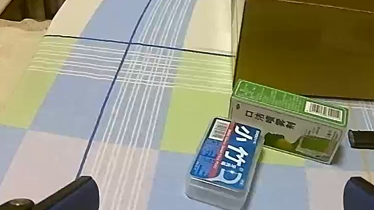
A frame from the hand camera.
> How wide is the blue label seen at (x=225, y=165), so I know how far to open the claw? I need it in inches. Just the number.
2.0
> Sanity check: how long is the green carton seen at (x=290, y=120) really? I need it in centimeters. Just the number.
11.4
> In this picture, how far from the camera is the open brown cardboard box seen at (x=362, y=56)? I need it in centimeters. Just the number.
40.3
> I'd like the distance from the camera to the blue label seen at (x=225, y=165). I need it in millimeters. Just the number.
323
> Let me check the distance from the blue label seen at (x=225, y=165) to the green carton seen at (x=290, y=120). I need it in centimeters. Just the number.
7.7
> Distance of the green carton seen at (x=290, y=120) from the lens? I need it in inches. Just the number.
13.8
